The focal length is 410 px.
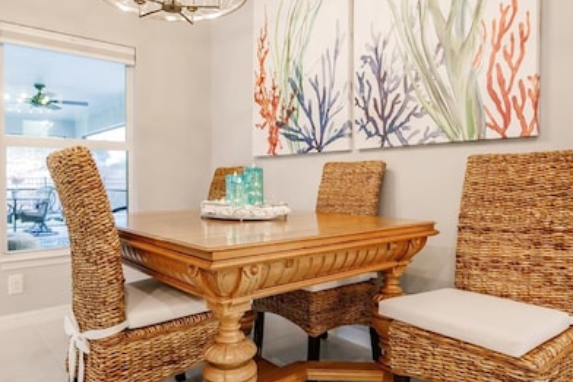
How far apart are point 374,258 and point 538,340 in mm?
547

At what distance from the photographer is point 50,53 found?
2.92 m

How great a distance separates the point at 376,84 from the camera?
234 centimetres

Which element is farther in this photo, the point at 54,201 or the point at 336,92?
the point at 54,201

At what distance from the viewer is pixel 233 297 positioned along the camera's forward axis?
3.85ft

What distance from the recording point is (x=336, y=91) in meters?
2.57

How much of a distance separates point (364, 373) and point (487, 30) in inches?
63.9

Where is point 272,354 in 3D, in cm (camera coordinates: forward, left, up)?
(243, 9, -96)

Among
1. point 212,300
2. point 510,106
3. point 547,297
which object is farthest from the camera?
point 510,106

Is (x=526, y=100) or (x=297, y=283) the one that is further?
(x=526, y=100)

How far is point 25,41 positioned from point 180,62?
3.86 ft

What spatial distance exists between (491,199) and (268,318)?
1.97 meters

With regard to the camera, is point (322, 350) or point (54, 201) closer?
point (322, 350)

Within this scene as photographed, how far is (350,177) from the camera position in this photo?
2.39 metres

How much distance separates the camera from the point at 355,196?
2327 millimetres

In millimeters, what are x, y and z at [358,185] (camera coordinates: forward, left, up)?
(2331, -403, 34)

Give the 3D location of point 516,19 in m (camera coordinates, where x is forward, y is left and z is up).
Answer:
(1.77, -0.97, 0.72)

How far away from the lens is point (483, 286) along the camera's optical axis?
167 centimetres

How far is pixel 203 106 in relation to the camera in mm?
3708

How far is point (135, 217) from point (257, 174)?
0.66 m

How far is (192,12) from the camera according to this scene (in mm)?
1858

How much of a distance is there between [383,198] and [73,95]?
248 centimetres

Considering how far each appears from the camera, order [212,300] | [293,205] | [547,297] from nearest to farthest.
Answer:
1. [212,300]
2. [547,297]
3. [293,205]
